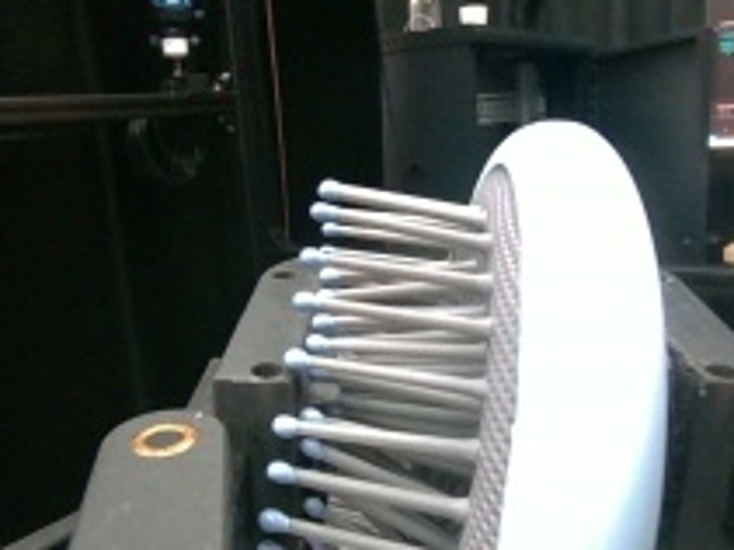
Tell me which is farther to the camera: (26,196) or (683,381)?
(26,196)

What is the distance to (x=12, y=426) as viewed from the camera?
1.28 m

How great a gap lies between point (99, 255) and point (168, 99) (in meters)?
0.31

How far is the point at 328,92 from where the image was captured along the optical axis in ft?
4.82

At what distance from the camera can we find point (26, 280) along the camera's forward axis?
1.29 meters

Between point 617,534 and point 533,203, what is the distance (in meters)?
0.04

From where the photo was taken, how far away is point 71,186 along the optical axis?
133.5cm

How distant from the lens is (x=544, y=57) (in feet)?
6.16

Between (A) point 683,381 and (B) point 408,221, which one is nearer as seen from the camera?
(A) point 683,381

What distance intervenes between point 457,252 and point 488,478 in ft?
0.11

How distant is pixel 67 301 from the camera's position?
1.35 m

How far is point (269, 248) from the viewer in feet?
5.07

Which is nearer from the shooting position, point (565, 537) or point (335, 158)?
point (565, 537)

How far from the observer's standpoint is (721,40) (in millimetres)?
1413

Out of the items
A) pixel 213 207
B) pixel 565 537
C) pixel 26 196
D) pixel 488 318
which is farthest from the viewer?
pixel 213 207

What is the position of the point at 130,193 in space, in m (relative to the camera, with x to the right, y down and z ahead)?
(-0.436, -0.150, 1.427)

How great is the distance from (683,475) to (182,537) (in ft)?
0.17

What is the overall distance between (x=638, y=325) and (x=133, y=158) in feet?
4.73

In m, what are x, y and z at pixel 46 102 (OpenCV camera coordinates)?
(-0.493, -0.266, 1.200)

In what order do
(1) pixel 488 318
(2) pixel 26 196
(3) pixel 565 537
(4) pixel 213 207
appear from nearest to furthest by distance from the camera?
1. (3) pixel 565 537
2. (1) pixel 488 318
3. (2) pixel 26 196
4. (4) pixel 213 207

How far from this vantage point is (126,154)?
1.42 metres

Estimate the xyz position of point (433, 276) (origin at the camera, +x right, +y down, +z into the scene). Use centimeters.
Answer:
(0.8, 0.0, 9.4)
